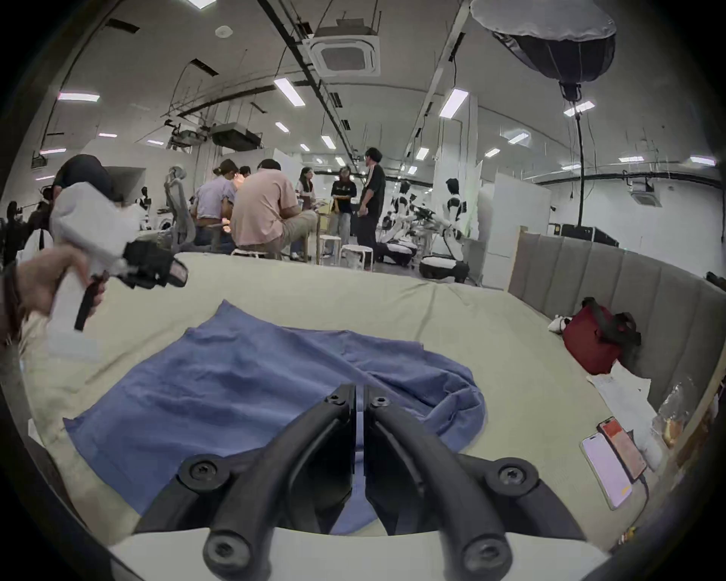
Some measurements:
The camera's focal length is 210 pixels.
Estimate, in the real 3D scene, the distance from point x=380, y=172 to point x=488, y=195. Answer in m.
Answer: 1.800m.
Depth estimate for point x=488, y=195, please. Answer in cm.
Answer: 275.9cm.
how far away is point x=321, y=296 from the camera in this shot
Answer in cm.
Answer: 63.9cm.
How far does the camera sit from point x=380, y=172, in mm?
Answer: 2288mm.
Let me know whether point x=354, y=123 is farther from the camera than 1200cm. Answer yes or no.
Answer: No.
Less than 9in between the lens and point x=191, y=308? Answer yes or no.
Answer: No.
